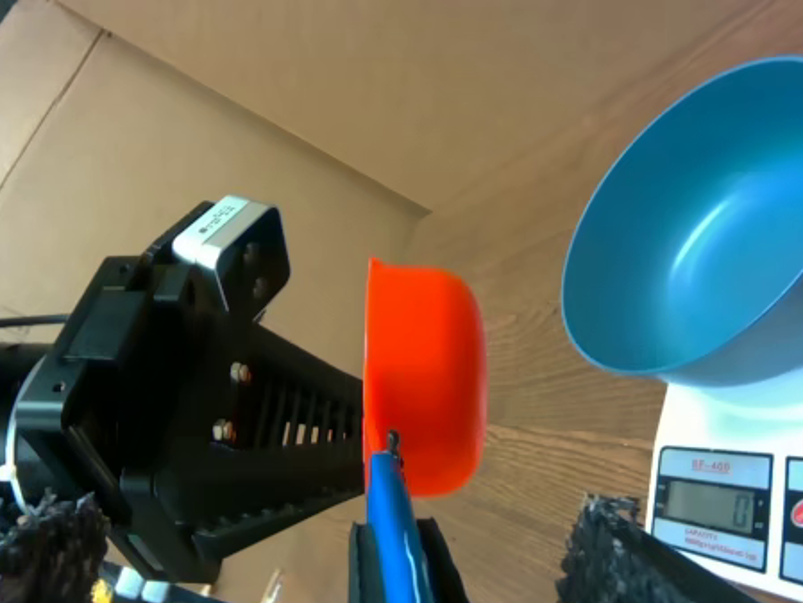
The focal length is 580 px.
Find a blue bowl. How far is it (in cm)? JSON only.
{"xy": [734, 262], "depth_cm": 32.8}
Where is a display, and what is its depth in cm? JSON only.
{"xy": [714, 507], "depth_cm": 30.1}
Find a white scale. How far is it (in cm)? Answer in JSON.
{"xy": [786, 453], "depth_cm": 27.5}
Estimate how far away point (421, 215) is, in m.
1.067
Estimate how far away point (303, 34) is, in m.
0.705
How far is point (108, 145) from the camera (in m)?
0.924
